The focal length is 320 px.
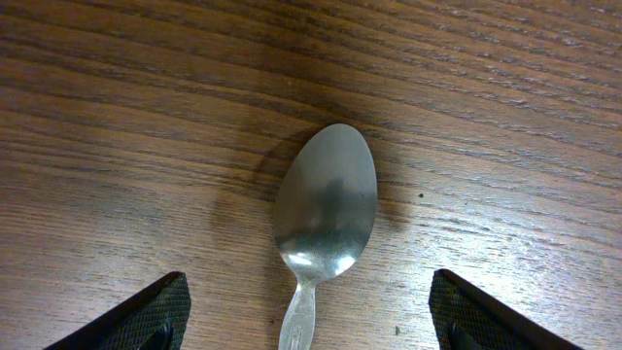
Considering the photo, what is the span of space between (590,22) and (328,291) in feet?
0.362

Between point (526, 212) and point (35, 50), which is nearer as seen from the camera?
point (35, 50)

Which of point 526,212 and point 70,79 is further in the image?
point 526,212

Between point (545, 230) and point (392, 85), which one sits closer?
point (392, 85)

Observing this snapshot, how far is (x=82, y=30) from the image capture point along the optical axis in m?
0.078

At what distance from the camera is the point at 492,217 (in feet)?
0.341

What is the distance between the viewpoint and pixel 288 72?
83 mm

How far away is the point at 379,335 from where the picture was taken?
127 mm

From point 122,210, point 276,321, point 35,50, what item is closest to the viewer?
point 35,50

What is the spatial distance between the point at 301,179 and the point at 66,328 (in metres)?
0.115

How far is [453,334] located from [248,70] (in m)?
0.088

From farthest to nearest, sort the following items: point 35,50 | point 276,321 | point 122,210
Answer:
point 276,321, point 122,210, point 35,50

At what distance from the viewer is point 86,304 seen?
11.7cm

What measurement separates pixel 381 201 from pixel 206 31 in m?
0.069

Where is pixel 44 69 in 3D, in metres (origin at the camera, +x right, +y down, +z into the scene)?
(-0.070, -0.028, 0.082)

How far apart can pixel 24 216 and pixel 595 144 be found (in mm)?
179

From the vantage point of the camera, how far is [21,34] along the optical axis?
0.078m

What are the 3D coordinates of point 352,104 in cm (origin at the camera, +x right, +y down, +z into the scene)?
(1.1, -2.0, 8.7)

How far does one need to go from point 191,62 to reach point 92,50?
0.082ft

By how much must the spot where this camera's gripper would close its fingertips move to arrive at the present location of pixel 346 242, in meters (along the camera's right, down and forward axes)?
(0.011, -0.015, -0.008)

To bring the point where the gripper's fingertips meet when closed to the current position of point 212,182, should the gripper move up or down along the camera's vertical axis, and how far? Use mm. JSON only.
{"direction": "up", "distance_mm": 32}

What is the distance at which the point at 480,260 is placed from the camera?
0.111m

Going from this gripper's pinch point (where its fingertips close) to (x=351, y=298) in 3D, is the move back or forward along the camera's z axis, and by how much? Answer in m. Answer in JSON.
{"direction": "forward", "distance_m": 0.023}

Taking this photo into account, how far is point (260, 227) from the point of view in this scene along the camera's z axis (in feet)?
0.341

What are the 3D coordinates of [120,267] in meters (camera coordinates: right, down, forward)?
(-0.067, 0.032, 0.110)

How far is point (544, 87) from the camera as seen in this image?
3.41 inches

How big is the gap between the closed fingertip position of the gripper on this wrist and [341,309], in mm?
33
